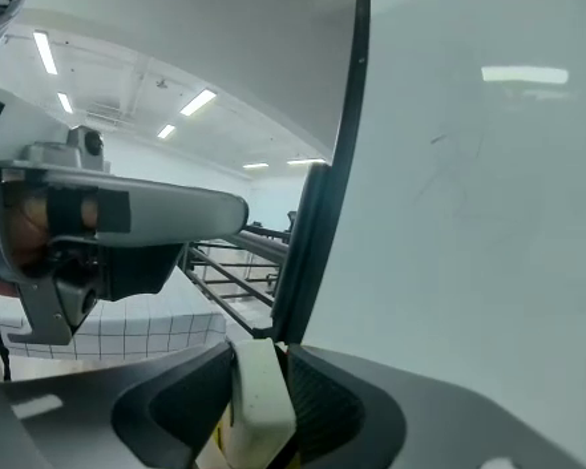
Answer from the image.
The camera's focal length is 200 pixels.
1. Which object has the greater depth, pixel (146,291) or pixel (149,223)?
pixel (146,291)
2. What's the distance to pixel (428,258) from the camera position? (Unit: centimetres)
approx. 11.9 cm
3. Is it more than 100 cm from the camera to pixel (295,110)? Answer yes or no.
yes
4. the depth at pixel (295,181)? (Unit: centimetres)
approx. 502.0 cm
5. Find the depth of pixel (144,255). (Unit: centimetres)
approx. 11.4 cm
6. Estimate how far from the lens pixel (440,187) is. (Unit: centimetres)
approx. 11.8 cm
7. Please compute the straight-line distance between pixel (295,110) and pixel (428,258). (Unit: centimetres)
approx. 227.8 cm
